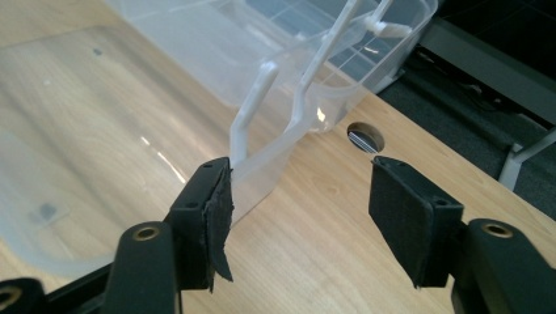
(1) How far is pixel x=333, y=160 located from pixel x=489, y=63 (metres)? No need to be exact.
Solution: 1.41 metres
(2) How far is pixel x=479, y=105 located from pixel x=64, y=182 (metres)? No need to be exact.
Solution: 2.03 metres
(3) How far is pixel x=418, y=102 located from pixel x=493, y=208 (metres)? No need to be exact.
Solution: 1.40 metres
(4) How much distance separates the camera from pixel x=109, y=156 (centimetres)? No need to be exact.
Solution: 25 centimetres
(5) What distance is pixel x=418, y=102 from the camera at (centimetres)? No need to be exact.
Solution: 157 centimetres
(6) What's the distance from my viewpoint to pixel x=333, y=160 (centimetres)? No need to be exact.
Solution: 32 centimetres
